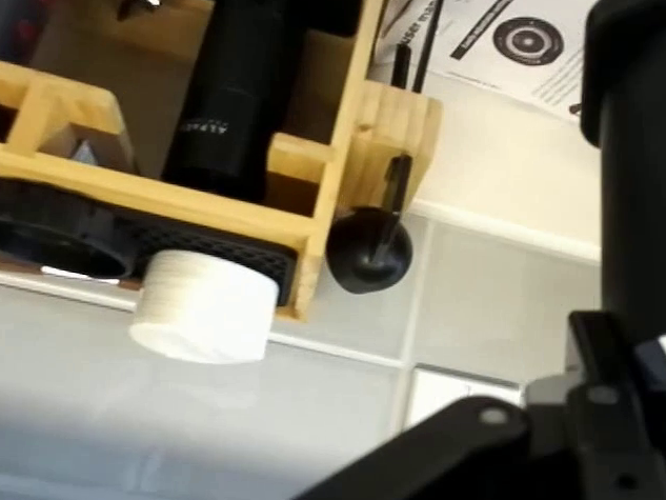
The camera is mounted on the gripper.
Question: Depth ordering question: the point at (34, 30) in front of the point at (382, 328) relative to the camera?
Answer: Yep

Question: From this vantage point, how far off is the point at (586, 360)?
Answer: About 13.7 cm

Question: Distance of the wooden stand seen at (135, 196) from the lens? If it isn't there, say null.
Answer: About 34.2 cm

